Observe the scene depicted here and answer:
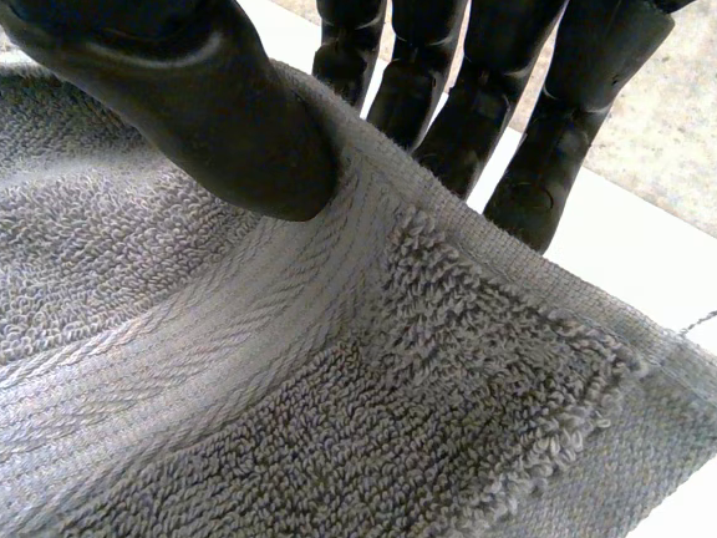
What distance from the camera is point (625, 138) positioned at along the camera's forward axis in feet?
1.876

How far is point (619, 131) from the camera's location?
1.880 ft

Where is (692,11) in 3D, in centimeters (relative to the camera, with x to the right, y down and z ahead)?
(34.6, -26.6, 49.8)

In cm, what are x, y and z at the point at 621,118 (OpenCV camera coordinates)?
(30.8, -17.6, 56.7)

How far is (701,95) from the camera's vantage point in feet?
1.702

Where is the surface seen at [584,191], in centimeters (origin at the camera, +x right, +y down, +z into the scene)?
(25.1, -8.6, 54.0)

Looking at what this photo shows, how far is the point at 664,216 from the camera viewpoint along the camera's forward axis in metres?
0.555

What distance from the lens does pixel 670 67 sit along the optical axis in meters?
0.525

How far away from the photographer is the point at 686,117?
1.747 feet

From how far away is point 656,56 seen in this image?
527 millimetres

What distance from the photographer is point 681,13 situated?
0.504 m

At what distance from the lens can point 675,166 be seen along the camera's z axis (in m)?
0.554

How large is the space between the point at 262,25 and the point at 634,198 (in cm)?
52.5
